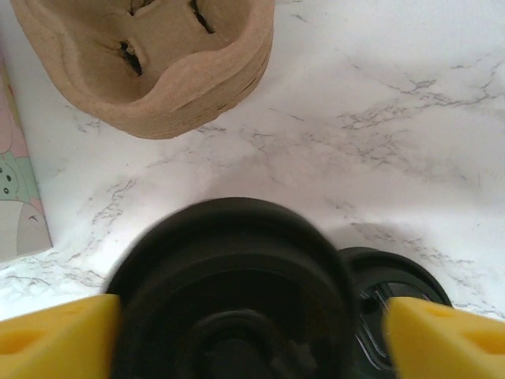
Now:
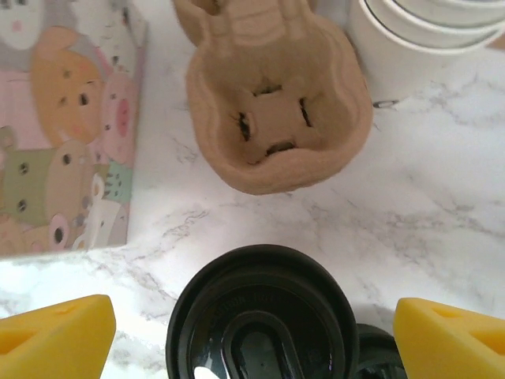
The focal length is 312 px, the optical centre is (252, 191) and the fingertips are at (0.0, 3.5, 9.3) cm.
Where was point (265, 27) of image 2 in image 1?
out of view
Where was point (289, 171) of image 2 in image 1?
[184, 86]
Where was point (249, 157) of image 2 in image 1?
[144, 92]
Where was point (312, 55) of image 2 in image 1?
out of view
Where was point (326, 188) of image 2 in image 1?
[262, 109]
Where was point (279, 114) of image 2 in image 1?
[169, 28]
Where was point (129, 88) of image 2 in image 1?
out of view
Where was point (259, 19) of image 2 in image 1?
out of view
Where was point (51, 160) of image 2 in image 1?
out of view
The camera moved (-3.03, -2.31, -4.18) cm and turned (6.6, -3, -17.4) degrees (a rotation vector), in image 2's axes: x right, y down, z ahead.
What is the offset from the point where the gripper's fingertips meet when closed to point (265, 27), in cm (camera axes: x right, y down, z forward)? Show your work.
In image 1: out of view, so can't triangulate
Depth by eye ~ 19.5 cm
Right of the camera ~ 0.8 cm
Down from the camera ~ -10.4 cm
Offset = (right, down, depth) - fingertips = (0.8, -10.4, 19.5) - (0.0, 3.5, 9.3) = (0.8, -13.9, 10.2) cm
Between the fingers? no
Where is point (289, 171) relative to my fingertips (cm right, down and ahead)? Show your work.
In image 1: (184, 86)
Lens distortion: small
Without the rotation = (184, 86) rotated by (-6.6, 3, 17.4) degrees = (230, 112)
Parallax in x = 230 - 289 = -59 px
Pixels from centre = 230 - 252 = -22 px
Depth = (focal length * move right - pixels from centre * move ahead) / parallax = (312 * (-3.03) - (-22) * (-4.18)) / (-59) = (-945.36 - 91.96) / (-59) = -1037.32 / (-59) = 17.6 cm
Right of the camera = (x - centre x) * depth / focal length = (289 - 252) * 17.6 / 312 = 2.1 cm
Down from the camera = (y - centre y) * depth / focal length = (171 - 191) * 17.6 / 312 = -1.1 cm
Offset = (right, down, depth) - fingertips = (2.1, -1.1, 17.6) - (0.0, 3.5, 9.3) = (2.1, -4.6, 8.3) cm
Between the fingers? no
